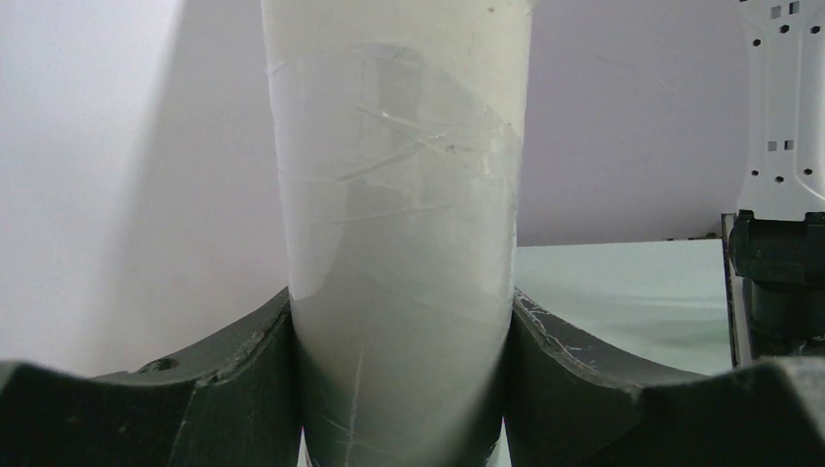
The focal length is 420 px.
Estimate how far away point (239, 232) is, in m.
0.785
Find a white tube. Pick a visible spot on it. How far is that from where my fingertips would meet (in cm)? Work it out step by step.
Where the fingertips would meet: pixel (408, 284), depth ≈ 14.9 cm
White tube: pixel (399, 72), depth ≈ 7.6 cm
Forward = object depth - fingertip depth = 7.6 - 14.9 = -7.3 cm
Right of the fingertips ≈ 0.0 cm
Down from the fingertips ≈ -4.7 cm
Total distance = √(forward² + right² + down²) = √((-7.3)² + 0.0² + (-4.7)²) = 8.7 cm
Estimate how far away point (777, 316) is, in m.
0.407
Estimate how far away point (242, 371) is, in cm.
7.7
